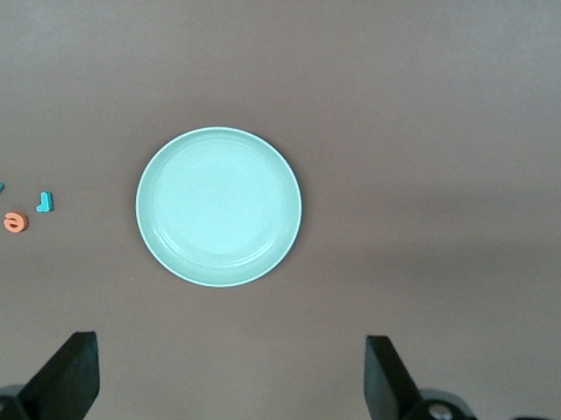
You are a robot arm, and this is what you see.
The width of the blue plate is 19.8 cm.
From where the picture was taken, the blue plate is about 56.7 cm away.
